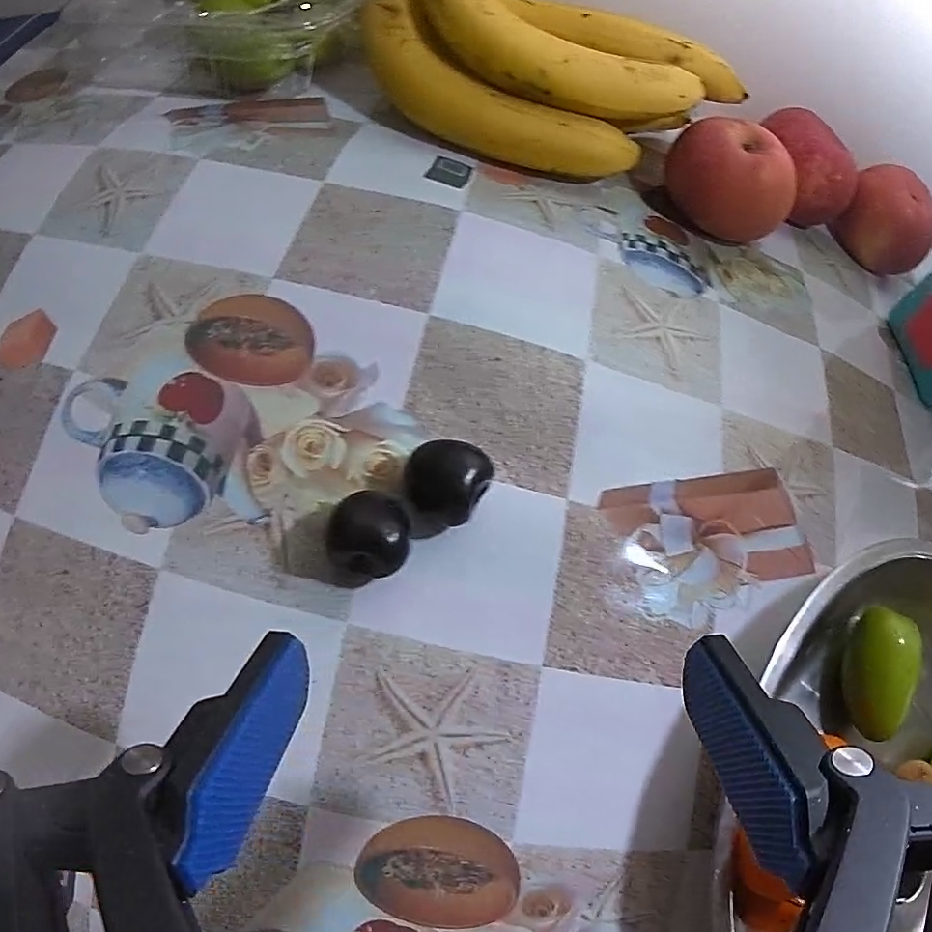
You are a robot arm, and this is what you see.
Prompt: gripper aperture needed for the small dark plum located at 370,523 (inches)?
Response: 1.0 inches.

